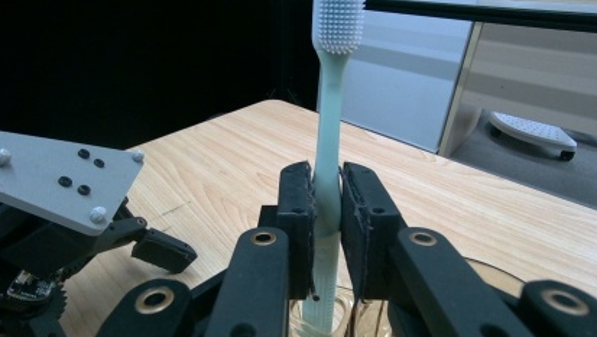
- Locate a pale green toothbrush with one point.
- (330, 126)
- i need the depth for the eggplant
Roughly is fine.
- I'd need a view that shows the eggplant, and this one doesn't.
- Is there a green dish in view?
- no
